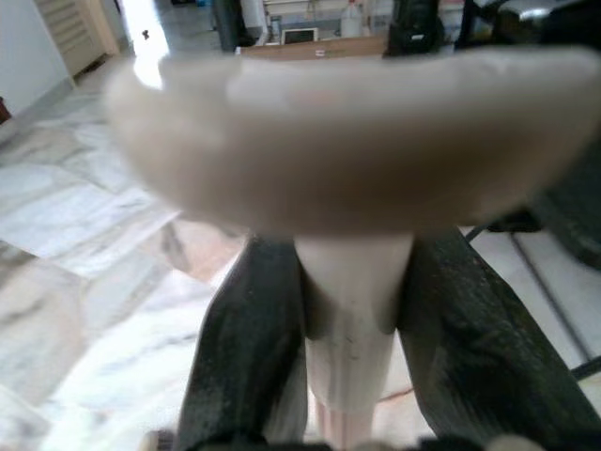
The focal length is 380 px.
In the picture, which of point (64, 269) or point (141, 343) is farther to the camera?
point (64, 269)

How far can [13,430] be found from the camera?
777mm

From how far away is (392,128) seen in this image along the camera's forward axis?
64mm

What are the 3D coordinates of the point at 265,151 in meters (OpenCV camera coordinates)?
(-0.007, -0.012, 0.067)

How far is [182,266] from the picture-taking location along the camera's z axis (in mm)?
1074

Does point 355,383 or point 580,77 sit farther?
point 355,383

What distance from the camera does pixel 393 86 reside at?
66mm

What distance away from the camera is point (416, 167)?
0.066m

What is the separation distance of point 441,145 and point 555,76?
0.026m

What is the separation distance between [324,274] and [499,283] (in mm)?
34

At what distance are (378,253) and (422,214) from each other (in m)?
0.011

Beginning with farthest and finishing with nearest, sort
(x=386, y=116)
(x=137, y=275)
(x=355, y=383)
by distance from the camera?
(x=137, y=275) → (x=355, y=383) → (x=386, y=116)

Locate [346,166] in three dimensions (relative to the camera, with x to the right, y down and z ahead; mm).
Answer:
(8, -9, 66)

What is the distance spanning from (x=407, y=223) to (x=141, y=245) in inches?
47.01

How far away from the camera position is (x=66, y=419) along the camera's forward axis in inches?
30.83

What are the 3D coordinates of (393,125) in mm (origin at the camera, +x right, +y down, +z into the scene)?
(16, -16, 64)

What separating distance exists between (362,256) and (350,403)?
0.172 ft

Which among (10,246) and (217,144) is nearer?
(217,144)

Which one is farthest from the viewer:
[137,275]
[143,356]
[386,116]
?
[137,275]

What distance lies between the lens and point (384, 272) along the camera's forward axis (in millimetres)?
72

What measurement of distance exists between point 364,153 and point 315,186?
0.41 inches

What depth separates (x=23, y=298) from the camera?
1026 mm

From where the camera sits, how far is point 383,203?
70 millimetres
